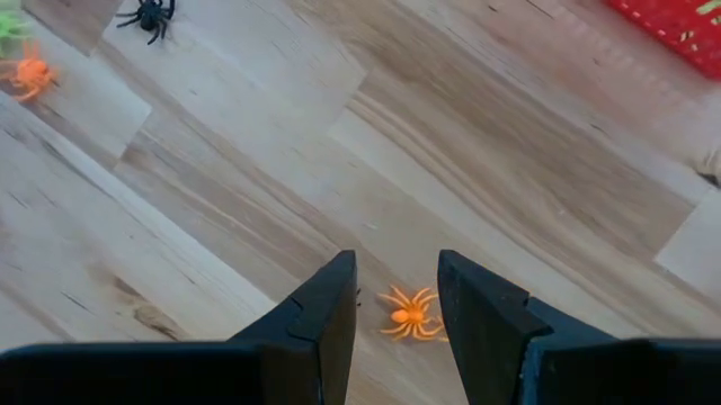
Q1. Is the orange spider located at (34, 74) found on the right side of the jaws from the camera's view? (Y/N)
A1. N

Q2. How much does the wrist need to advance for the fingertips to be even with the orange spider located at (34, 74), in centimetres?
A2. ~12 cm

